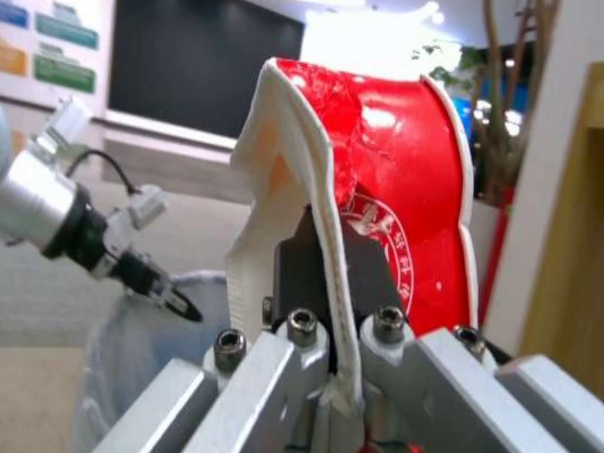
is the point at [329, 33] further away than 10 meters from cam
Answer yes or no.
No
For this photo, is the cup at pixel [370, 187] or the point at [73, 35] closer to the camera?
The cup at pixel [370, 187]
What's the depth to the point at [68, 14]?
Around 4.73 meters
Does the point at [578, 311] or the point at [142, 21] sit farther from the camera?
The point at [142, 21]
Which of the point at [303, 254] and the point at [574, 71] is at the greater distance from the camera?
The point at [574, 71]
How far are the point at [142, 21] and the cup at pixel [370, 187] from each other?
Around 5.76 meters
Estimate how far the point at [73, 35] lies from the point at [68, 14] in the physical scene.
Around 0.20 meters
